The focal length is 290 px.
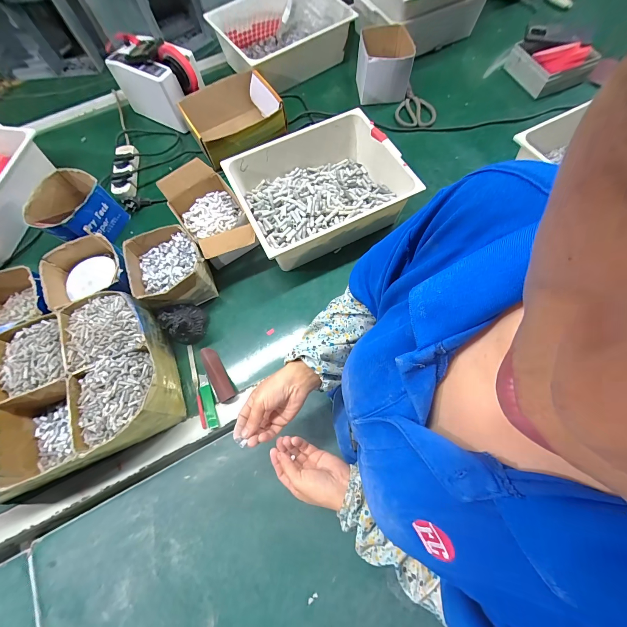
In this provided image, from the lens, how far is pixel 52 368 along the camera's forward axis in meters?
0.50

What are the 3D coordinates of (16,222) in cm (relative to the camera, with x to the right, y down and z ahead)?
(-72.4, -22.3, 70.4)

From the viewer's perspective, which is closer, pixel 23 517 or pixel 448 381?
pixel 448 381

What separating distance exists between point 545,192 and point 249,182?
0.66m

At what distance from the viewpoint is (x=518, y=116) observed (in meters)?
0.78

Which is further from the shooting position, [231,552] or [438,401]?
[231,552]

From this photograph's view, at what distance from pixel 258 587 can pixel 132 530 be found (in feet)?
0.81

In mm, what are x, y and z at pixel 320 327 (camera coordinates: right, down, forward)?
(10, 20, 424)

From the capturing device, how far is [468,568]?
20.6 centimetres

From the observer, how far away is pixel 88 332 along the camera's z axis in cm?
52.1

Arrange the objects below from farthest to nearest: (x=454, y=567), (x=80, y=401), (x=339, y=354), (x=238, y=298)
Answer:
(x=238, y=298) → (x=80, y=401) → (x=339, y=354) → (x=454, y=567)

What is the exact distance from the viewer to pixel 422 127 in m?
0.78

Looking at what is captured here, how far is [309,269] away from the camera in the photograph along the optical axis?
26.51 inches

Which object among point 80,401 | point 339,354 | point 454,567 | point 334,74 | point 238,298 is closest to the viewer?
point 454,567

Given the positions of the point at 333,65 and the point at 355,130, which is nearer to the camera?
the point at 355,130

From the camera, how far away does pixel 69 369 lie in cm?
49.5

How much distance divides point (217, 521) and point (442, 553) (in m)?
0.45

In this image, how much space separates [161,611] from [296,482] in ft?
1.23

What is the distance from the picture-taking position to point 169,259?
0.60 meters

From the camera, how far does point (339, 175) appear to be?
725mm

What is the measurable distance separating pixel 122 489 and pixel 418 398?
1.954ft

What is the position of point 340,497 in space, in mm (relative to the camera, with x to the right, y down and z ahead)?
(32, 219, 344)

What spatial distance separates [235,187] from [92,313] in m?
0.38
